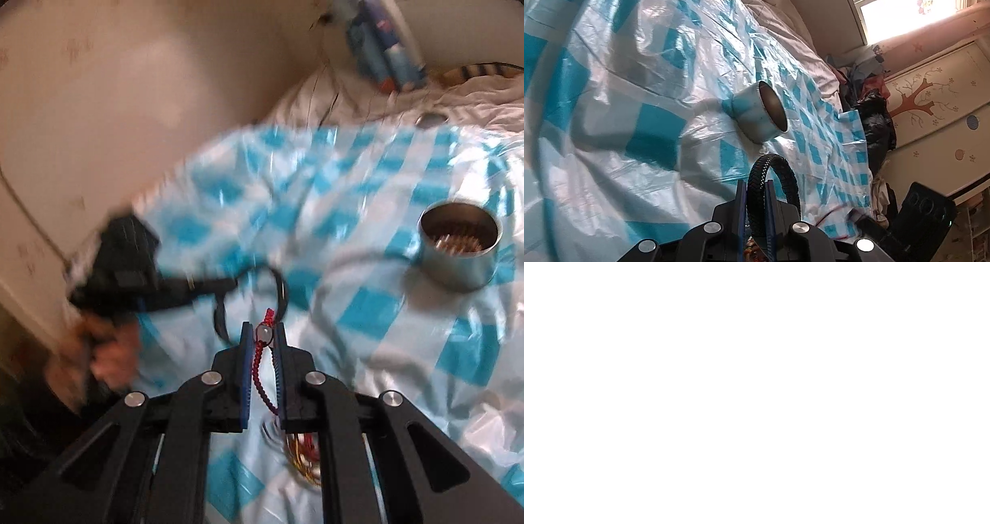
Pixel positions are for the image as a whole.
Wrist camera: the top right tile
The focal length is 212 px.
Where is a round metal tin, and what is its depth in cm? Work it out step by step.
Pixel: (759, 112)
Edges: (746, 88), (772, 139)
Apparent span = sqrt((772 - 746)^2 + (139 - 88)^2) = 57 px
Real span ≈ 9.0 cm
Depth = focal length * real span / apparent span = 212 * 9.0 / 57 = 33.5 cm
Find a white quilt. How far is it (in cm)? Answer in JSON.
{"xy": [781, 13], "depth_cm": 87.4}
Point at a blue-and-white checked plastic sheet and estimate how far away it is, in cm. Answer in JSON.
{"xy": [617, 81], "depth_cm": 15.6}
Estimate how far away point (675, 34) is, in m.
0.226
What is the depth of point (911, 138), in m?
1.418
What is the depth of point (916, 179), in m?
1.311
